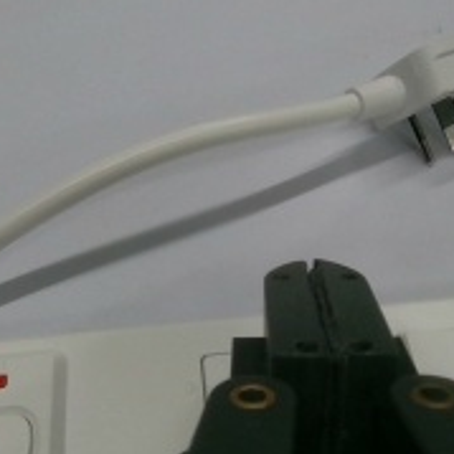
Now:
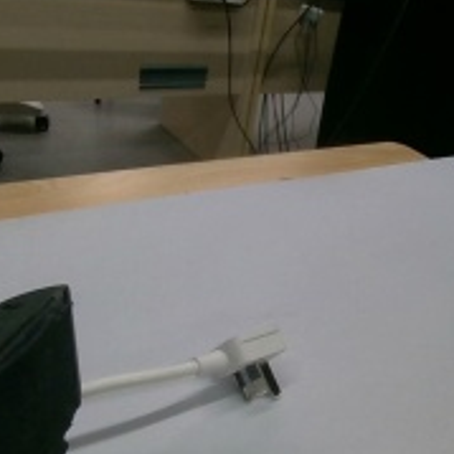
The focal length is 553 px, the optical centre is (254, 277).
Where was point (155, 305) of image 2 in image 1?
[263, 18]
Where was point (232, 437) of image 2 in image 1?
[413, 220]
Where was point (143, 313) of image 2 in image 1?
[245, 30]
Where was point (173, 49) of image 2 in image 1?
out of view
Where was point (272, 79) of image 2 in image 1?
out of view
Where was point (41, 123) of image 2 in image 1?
out of view
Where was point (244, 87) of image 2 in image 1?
out of view
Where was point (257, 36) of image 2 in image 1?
out of view
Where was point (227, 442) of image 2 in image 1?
[406, 228]
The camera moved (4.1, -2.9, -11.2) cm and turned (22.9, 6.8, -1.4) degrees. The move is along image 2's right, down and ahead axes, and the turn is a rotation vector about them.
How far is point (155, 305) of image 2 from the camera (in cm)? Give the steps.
Same point in image 1: (263, 18)
Lens distortion: small
With the camera's turn undone = (263, 18) rotated by (-22.9, -6.8, 1.4) degrees = (202, 255)
Disparity in y = 255 - 305 = -50 px
Pixels from centre = 255 - 277 = -22 px
Depth = (focal length * move down - pixels from centre * move ahead) / disparity = (553 * (-2.9) - (-22) * (-11.2)) / (-50) = (-1603.7 - 246.4) / (-50) = -1850.1 / (-50) = 37.0 cm
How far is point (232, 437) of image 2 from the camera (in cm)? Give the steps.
Same point in image 1: (413, 220)
Lens distortion: small
With the camera's turn undone = (413, 220) rotated by (-22.9, -6.8, 1.4) degrees = (347, 448)
Disparity in x = 347 - 232 = 115 px
Pixels from centre = 347 - 254 = 93 px
Depth = (focal length * move right - pixels from centre * move ahead) / disparity = (553 * 4.1 - 93 * (-11.2)) / 115 = (2267.3 - (-1041.6)) / 115 = 3308.9 / 115 = 28.8 cm
